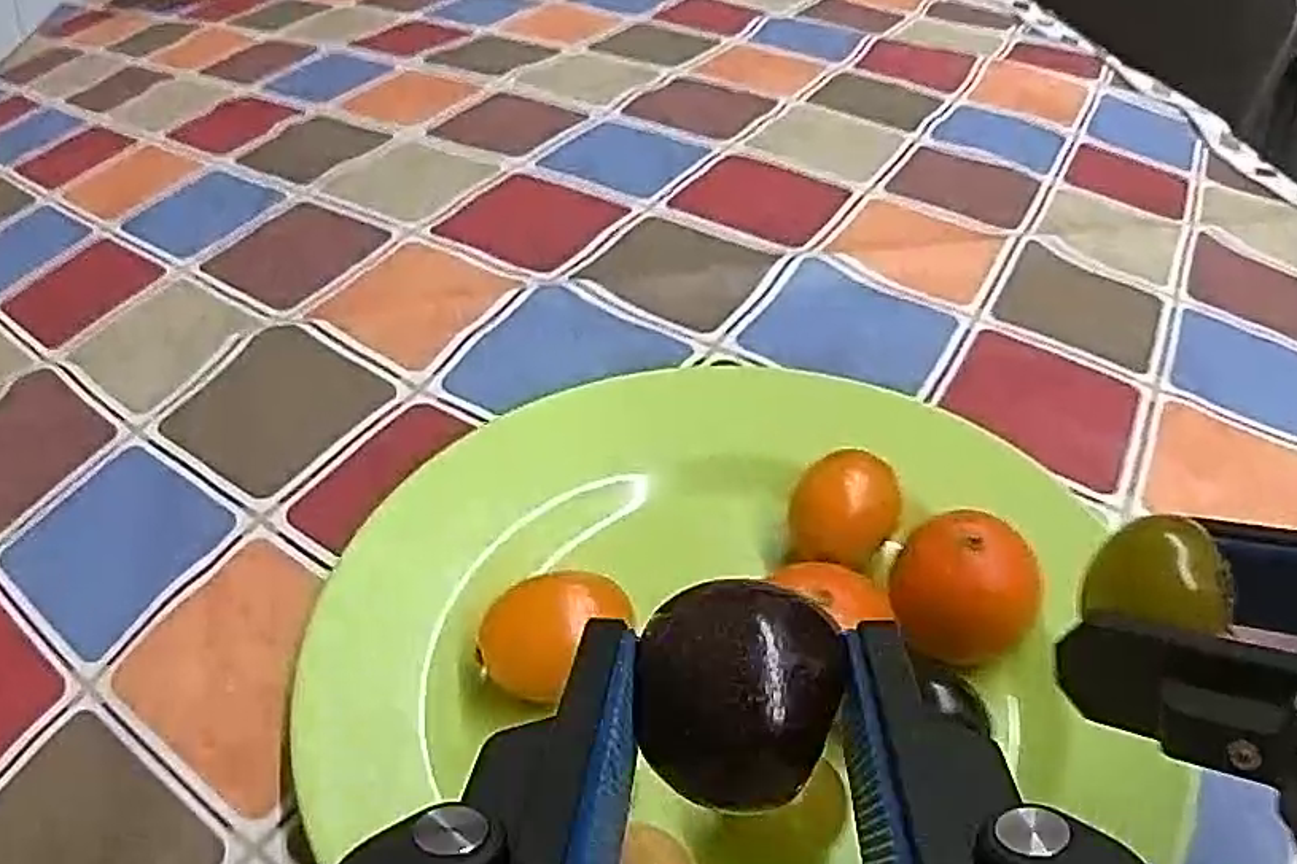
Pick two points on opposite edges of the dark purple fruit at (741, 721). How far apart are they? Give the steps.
Physical size ≈ 2.8 cm
Endpoints: (741, 579), (741, 812)
Apparent size = 812 - 579 = 233 px
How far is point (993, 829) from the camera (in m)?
0.077
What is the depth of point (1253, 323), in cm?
39.2
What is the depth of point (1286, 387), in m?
0.357
